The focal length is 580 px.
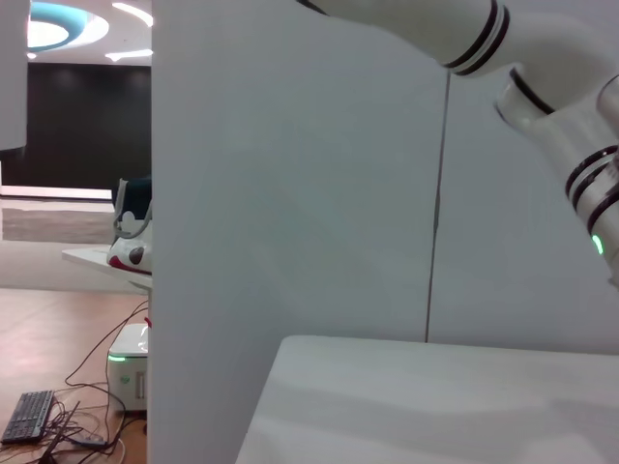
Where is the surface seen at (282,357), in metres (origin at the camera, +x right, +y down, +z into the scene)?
(-0.040, 0.148, 0.700)

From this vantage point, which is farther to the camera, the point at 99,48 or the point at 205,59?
the point at 99,48

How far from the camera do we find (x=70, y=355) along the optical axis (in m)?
2.62

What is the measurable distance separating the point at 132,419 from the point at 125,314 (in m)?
1.19

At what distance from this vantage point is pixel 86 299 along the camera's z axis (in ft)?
11.28

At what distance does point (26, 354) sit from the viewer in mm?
2610

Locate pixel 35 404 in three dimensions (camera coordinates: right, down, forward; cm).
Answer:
(-101.8, 62.1, 214.5)

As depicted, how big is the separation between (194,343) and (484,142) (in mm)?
483

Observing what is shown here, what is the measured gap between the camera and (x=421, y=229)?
0.79 m

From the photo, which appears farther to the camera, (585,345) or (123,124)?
(123,124)

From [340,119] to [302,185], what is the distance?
10.1 cm

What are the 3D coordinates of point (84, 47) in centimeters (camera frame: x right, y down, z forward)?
(-139.5, -112.1, 356.6)

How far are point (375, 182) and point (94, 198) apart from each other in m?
3.30

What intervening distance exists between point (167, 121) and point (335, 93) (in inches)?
8.89

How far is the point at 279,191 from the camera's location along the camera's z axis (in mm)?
791

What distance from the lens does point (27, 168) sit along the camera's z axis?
371.1 centimetres

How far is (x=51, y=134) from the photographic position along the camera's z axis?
11.951 feet

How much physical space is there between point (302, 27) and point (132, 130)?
3062mm

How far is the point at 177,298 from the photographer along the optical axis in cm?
82.2

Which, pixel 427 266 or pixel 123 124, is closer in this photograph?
pixel 427 266

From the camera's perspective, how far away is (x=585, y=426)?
57.2cm

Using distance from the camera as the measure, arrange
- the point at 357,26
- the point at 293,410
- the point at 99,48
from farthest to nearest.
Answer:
1. the point at 99,48
2. the point at 357,26
3. the point at 293,410

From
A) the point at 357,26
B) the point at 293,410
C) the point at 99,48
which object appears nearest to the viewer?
the point at 293,410
